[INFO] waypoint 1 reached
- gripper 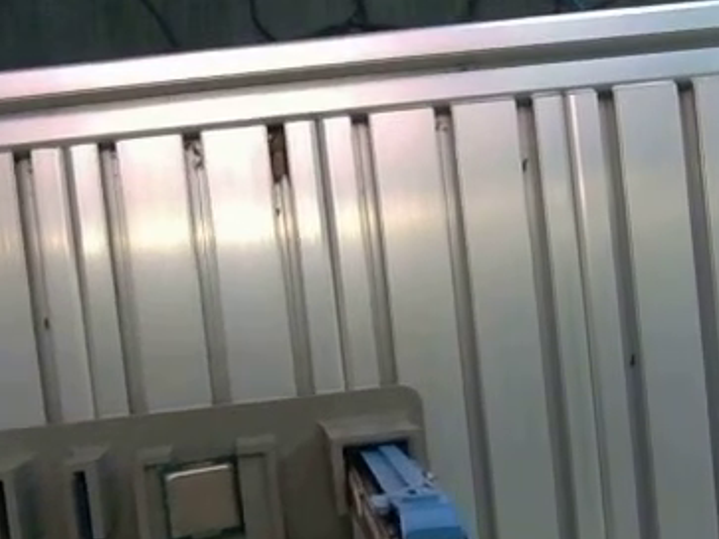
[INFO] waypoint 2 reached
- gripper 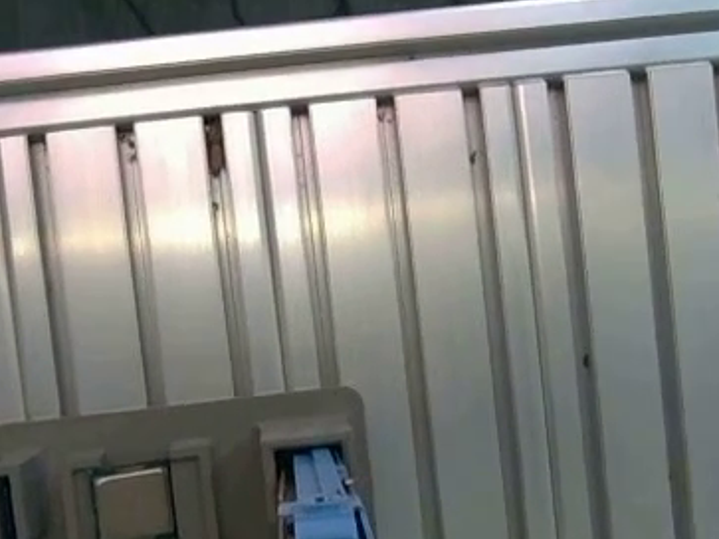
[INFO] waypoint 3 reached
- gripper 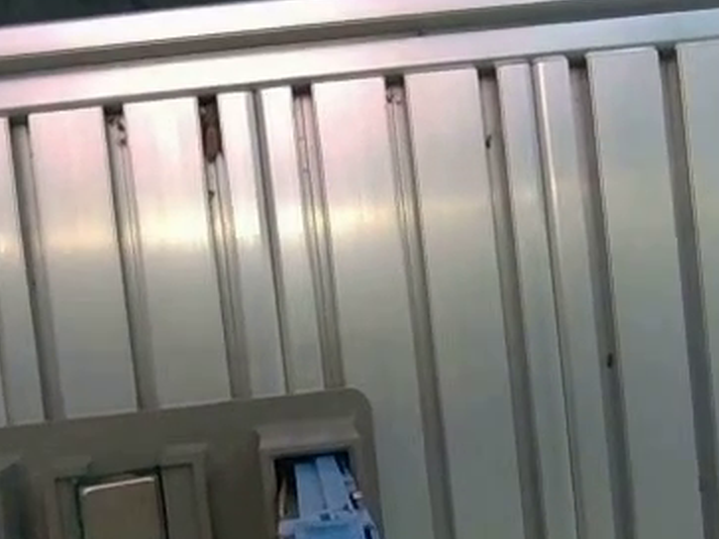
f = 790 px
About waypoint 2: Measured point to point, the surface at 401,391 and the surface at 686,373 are 14 cm apart.
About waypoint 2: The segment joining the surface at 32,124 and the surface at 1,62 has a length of 3 cm.
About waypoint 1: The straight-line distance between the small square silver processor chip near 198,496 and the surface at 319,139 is 18 cm.
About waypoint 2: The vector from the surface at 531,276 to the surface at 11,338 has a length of 24 cm.
